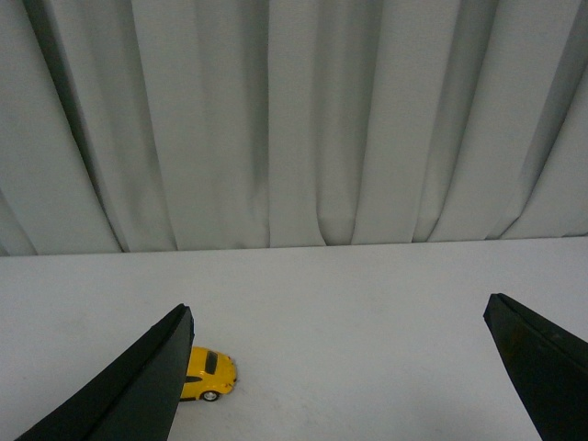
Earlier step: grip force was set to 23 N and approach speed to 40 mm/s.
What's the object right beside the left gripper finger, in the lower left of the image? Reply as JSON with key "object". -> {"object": "yellow toy car"}
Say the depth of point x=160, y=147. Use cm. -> 46.3 cm
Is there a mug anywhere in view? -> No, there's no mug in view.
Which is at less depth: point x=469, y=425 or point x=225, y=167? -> Point x=469, y=425
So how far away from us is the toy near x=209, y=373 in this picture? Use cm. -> 34.5 cm
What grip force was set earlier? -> 23 N
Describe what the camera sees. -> A small yellow toy car sits on a plain white surface, partly hidden by the dark left gripper finger, with a pleated grey curtain behind.
